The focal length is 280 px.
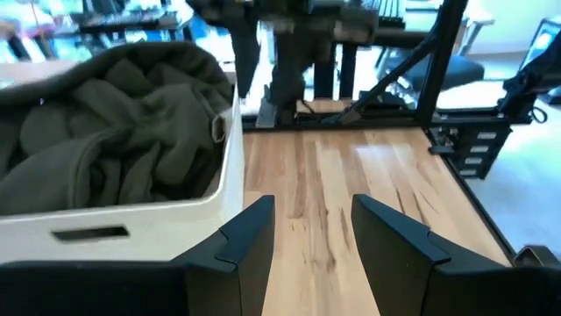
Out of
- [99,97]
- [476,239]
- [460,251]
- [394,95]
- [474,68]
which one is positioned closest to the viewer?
[460,251]

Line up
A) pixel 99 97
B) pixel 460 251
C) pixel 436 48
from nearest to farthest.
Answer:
pixel 460 251 < pixel 99 97 < pixel 436 48

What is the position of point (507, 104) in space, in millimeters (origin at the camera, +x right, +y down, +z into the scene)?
(604, -151, 753)

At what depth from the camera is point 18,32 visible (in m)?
1.826

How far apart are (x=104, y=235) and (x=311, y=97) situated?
0.912 meters

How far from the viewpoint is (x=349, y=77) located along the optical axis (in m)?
1.472

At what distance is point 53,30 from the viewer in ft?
6.151

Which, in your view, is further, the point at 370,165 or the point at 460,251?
the point at 370,165

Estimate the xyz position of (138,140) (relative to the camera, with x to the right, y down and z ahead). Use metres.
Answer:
(-0.180, -0.025, 0.352)

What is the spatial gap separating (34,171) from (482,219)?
68.8 cm

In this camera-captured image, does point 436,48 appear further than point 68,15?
No

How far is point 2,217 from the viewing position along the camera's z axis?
28.8cm

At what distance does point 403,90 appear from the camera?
827 millimetres

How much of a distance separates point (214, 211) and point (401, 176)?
47.2cm

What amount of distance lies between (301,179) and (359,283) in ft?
0.859

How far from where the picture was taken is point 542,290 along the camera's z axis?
34 millimetres

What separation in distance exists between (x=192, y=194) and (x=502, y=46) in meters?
3.980

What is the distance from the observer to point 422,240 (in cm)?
6.8

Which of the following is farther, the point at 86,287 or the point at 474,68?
the point at 474,68

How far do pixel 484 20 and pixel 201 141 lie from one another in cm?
223.1

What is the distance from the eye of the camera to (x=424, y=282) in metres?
0.059

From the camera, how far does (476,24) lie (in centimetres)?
185.2

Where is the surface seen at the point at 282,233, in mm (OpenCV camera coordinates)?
(0, 133, 525)
